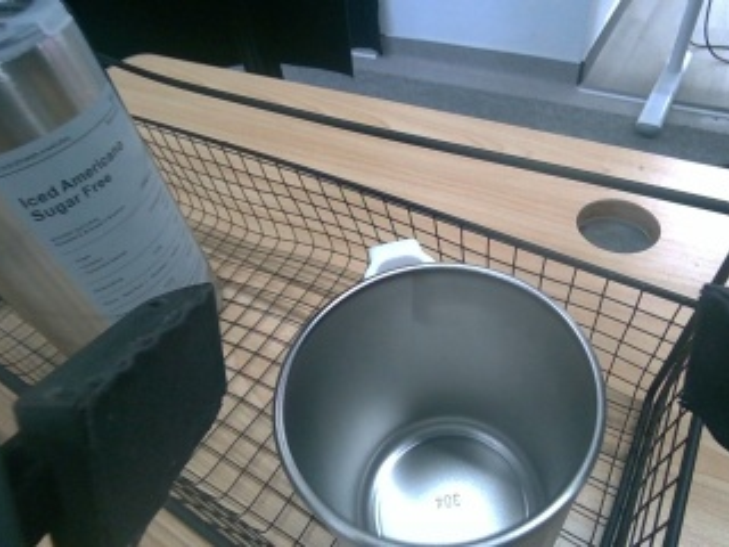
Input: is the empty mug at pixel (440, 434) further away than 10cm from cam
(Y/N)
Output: Y
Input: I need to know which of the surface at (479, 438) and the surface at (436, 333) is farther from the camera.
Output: Farther: the surface at (479, 438)
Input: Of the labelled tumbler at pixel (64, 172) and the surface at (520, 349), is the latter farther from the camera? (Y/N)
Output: N
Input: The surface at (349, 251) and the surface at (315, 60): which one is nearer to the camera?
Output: The surface at (349, 251), I think.
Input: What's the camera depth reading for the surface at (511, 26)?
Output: Roughly 164.2cm from the viewpoint.
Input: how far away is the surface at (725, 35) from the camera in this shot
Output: Close to 173.1cm.
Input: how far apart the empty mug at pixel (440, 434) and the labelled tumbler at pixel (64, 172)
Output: The distance is about 18.0cm.
